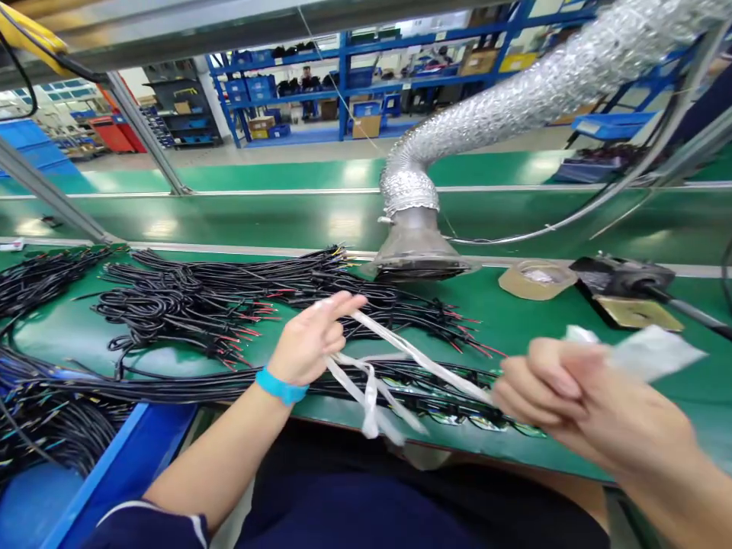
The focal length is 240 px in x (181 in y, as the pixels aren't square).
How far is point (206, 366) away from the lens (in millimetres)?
379

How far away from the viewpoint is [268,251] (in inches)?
26.38

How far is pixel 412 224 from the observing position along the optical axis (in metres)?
0.436

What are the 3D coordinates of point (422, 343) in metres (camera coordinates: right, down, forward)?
(0.080, 0.145, 0.420)

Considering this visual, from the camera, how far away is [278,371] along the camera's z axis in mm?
228

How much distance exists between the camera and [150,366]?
0.326m

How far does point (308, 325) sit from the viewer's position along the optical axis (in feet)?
0.818

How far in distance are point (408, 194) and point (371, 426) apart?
1.388ft

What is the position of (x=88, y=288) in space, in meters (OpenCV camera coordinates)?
(-0.646, 0.044, 0.410)

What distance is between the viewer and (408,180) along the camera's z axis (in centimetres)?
45.6

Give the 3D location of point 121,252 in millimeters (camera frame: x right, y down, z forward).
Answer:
(-668, -84, 510)

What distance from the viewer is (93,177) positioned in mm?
4163

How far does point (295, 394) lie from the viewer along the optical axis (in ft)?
0.775
